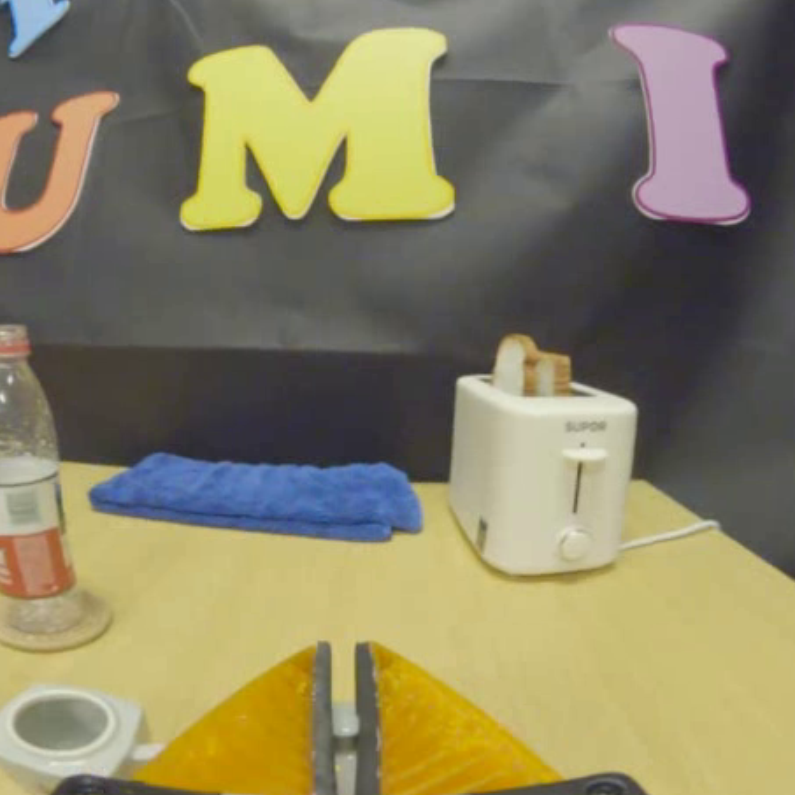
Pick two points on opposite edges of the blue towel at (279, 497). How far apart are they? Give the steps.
Physical size ≈ 37.0 cm
Edges: (92, 489), (420, 504)
Apparent size = √((420 - 92)² + (504 - 489)²) = 328 px
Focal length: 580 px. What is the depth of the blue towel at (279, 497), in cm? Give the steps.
Depth = focal length × physical size / apparent size = 580 × 37.0 / 328 = 65.4 cm
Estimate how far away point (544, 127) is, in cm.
56.2
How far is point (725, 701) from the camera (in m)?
0.257
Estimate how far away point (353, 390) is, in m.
0.720
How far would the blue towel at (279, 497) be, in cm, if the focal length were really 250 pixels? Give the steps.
Depth = focal length × physical size / apparent size = 250 × 37.0 / 328 = 28.2 cm
